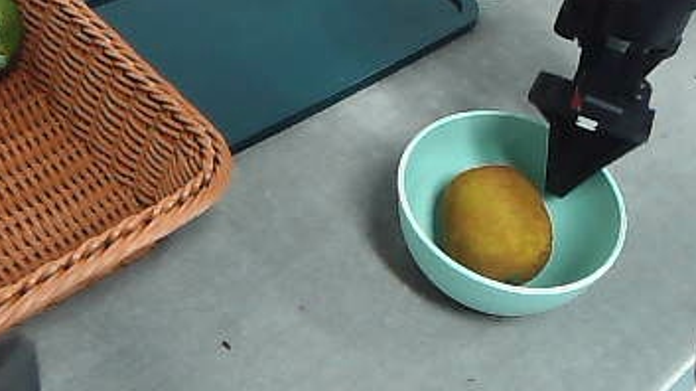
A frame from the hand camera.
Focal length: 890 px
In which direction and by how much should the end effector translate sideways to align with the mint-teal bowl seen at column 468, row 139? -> I'd say 5.3 cm to the right.
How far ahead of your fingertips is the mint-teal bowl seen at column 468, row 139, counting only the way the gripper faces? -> 36.6 cm.
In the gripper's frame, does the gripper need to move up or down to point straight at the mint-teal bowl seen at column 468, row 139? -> It's down.
